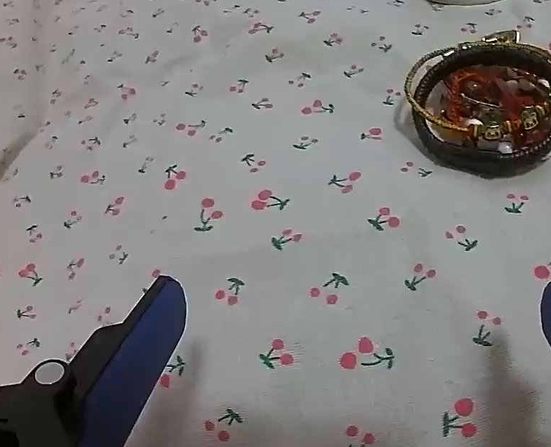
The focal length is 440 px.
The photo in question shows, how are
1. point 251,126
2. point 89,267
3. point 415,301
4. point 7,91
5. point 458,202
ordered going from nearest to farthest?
1. point 415,301
2. point 458,202
3. point 89,267
4. point 251,126
5. point 7,91

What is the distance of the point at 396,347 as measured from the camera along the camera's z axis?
0.489ft

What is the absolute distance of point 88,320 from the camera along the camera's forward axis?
197mm

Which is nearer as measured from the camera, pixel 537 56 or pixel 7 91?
pixel 537 56

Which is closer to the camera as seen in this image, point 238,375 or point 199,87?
point 238,375

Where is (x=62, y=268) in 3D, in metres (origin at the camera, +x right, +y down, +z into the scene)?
(-0.117, 0.028, 0.222)

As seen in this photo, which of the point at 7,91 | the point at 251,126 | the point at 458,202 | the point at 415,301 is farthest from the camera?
the point at 7,91

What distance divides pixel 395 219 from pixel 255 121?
11.1 centimetres

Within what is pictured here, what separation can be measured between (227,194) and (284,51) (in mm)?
123

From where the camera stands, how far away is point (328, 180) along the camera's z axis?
207mm

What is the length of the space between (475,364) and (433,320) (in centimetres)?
2.3

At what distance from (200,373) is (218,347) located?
1.3cm

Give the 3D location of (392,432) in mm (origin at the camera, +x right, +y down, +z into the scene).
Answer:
(36, 72, 134)

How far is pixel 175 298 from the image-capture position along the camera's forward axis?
12.1cm

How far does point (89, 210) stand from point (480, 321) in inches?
8.30

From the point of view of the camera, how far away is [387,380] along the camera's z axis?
14.4cm

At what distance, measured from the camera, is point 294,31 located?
0.288 meters

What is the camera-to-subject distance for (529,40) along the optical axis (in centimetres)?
23.7

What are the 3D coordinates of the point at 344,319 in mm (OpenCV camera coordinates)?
(24, 36, 161)

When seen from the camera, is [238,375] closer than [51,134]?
Yes

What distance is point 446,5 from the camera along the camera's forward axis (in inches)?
11.10

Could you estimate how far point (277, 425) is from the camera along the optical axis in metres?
0.146

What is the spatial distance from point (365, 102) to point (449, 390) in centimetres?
16.8
